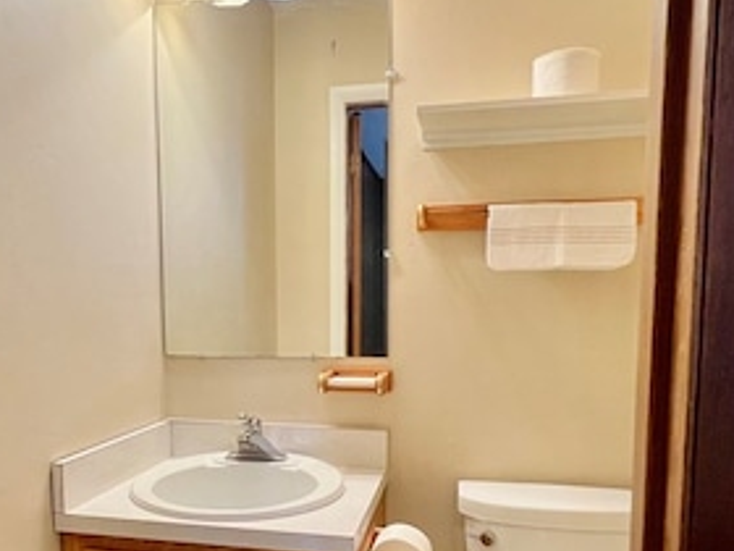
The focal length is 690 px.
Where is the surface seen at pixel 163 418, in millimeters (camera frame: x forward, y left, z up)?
(1952, 603, -427)

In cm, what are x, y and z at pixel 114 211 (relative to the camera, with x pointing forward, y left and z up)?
(174, 65, 15)

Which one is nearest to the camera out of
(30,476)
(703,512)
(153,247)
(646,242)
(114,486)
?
(703,512)

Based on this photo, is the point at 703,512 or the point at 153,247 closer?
the point at 703,512

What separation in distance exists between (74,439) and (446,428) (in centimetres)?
96

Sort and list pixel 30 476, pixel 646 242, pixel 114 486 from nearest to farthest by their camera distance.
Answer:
pixel 646 242 → pixel 30 476 → pixel 114 486

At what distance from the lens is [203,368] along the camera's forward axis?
1975 mm

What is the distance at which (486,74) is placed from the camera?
189cm

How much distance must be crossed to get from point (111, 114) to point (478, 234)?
98cm

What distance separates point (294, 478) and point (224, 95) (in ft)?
3.56

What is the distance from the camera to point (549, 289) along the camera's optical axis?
6.06 ft

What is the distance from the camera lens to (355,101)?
195 centimetres

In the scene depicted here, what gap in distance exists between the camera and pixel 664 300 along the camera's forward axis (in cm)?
52

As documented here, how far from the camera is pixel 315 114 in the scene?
198cm

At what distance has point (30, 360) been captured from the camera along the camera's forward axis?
4.43ft

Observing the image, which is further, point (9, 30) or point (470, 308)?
point (470, 308)

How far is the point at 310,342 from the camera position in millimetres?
1934

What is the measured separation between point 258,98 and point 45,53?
645 millimetres

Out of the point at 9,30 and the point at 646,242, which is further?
the point at 9,30

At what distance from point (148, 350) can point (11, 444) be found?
0.62 m

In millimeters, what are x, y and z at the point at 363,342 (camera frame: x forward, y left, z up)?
(1909, 19, -195)

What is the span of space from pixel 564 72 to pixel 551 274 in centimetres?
48

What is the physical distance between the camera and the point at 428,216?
186 cm
